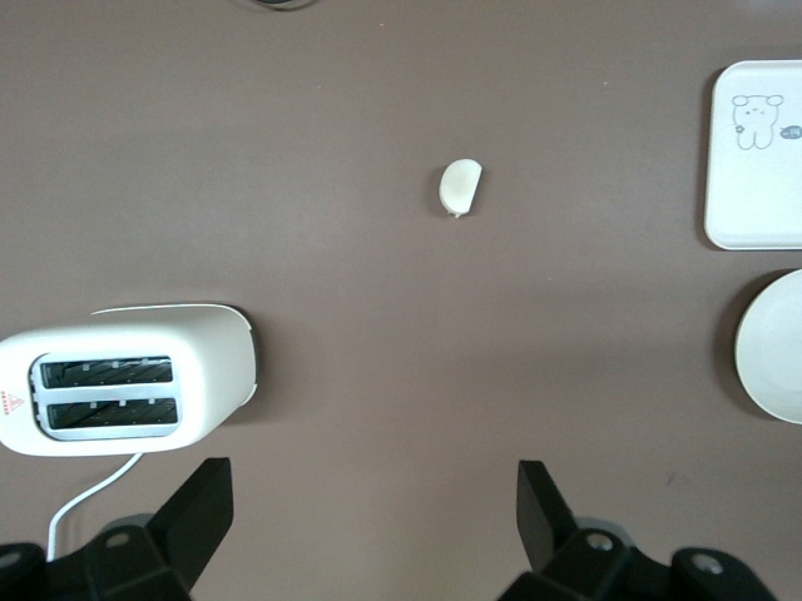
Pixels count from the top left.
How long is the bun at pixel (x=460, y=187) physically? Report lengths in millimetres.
68 millimetres
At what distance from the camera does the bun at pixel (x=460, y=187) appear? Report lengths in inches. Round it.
23 inches
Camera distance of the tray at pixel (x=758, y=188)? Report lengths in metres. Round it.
0.59 metres
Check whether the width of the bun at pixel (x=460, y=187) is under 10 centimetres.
yes
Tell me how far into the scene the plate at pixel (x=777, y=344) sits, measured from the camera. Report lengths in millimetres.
611 millimetres
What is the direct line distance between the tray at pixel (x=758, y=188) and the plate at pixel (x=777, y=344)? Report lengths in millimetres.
199 millimetres
